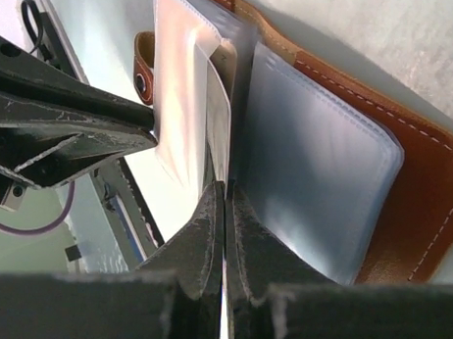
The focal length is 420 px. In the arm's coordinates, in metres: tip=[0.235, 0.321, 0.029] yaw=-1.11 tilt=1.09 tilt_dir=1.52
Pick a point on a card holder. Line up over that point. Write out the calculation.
Card holder: pixel (447, 175)
Going straight down, the gripper lands at: (273, 176)
Gap right in the image ≈ 0.066 m
Gap up in the image ≈ 0.033 m
Image right, in the arm's axes = (cos(yaw), sin(yaw)) = (cos(-1.11), sin(-1.11)) = (0.445, -0.896)
Image up, in the arm's axes = (-sin(yaw), cos(yaw)) = (0.896, 0.445)
Move = gap right × image right + gap up × image up = 0.066 × (0.445, -0.896) + 0.033 × (0.896, 0.445) = (0.059, -0.044) m
Target = tip + move = (0.235, 0.321) + (0.059, -0.044) = (0.294, 0.277) m
Distance to move = √(0.059² + (-0.044)²) = 0.074 m
Lined up before the move (within 0.02 m)? 0.074 ≥ 0.02, so no
